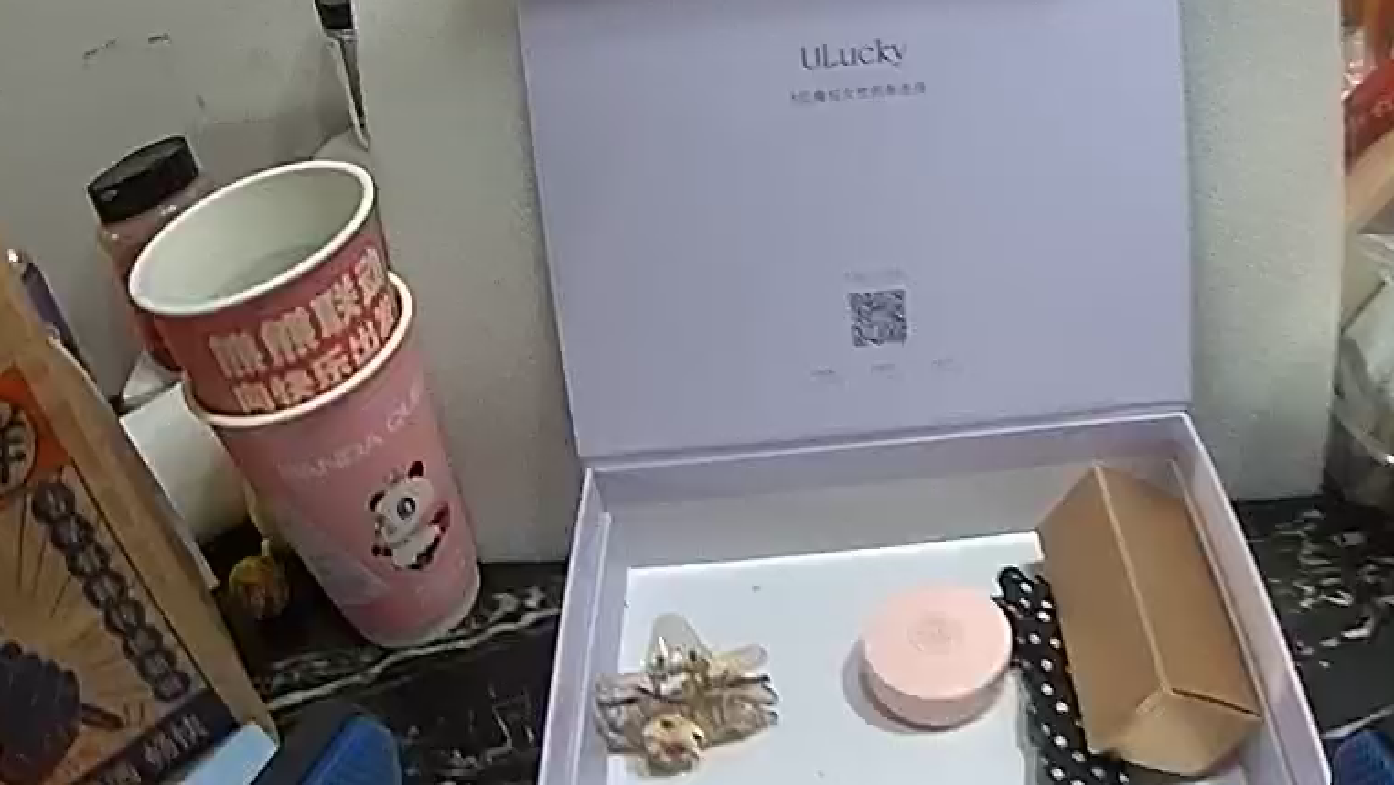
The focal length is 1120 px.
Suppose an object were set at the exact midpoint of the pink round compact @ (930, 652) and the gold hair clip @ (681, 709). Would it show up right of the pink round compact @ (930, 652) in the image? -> no
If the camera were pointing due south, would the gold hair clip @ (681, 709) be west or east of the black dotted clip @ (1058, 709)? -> east
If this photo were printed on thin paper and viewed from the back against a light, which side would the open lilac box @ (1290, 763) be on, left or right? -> left
